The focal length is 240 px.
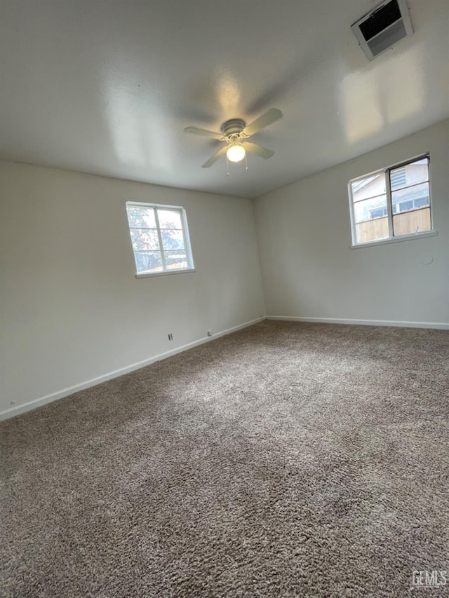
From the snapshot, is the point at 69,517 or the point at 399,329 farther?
the point at 399,329

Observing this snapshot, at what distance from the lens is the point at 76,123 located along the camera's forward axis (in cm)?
216

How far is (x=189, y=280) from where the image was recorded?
163 inches

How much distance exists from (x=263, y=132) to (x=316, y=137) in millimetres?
756

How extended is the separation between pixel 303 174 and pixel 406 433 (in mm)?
4025

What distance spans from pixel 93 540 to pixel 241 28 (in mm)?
2970

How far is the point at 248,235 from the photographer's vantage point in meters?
5.24

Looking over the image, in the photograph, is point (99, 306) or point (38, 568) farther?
point (99, 306)

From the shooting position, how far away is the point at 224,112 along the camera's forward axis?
87.7 inches

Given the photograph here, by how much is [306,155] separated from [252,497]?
12.7ft

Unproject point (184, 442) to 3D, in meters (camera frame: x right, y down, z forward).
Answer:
(-0.30, 1.08, 1.83)

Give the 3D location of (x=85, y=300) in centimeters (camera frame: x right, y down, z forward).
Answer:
(-177, 2, 308)

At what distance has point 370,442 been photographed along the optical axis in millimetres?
1576

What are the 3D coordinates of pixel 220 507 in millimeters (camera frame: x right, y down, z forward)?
(-20, 1096, 1278)

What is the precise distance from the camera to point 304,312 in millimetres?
4918

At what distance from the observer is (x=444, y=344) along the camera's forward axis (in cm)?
288

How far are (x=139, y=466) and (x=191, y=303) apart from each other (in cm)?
274

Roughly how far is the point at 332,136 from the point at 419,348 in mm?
2766

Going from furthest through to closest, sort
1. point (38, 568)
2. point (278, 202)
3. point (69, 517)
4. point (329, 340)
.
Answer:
point (278, 202), point (329, 340), point (69, 517), point (38, 568)

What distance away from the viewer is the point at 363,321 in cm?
411

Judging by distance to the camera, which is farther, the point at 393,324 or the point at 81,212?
the point at 393,324

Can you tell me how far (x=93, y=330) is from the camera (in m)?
3.13

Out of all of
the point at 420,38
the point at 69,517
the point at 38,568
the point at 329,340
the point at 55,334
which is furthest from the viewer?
the point at 329,340
